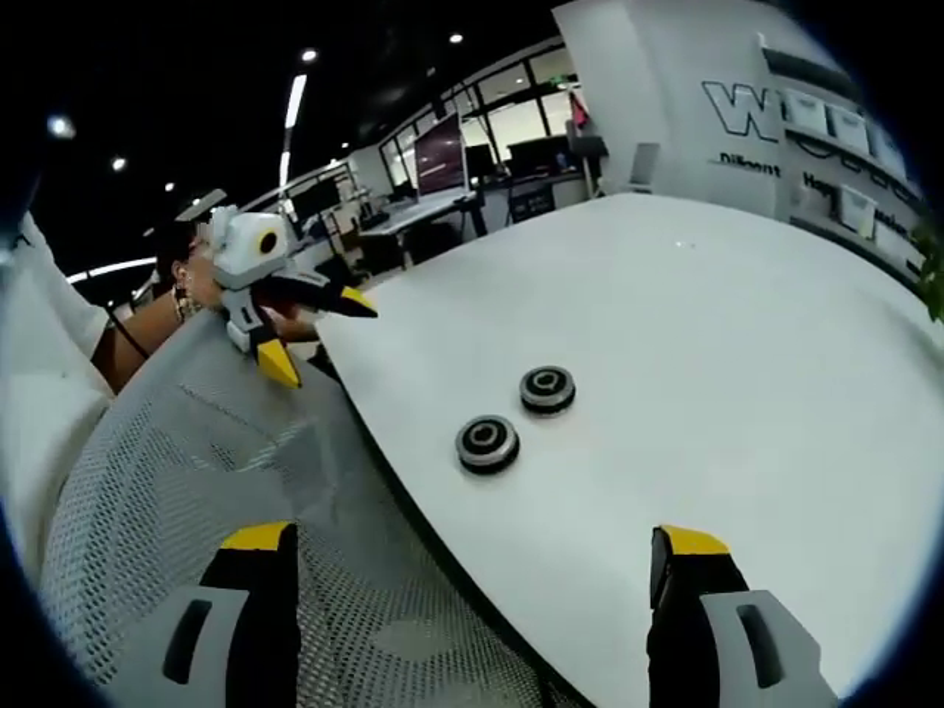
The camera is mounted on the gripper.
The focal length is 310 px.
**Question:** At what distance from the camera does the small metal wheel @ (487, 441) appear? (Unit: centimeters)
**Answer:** I'd estimate 20.2 cm.

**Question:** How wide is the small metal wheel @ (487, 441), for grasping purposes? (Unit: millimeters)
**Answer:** Close to 43 mm.

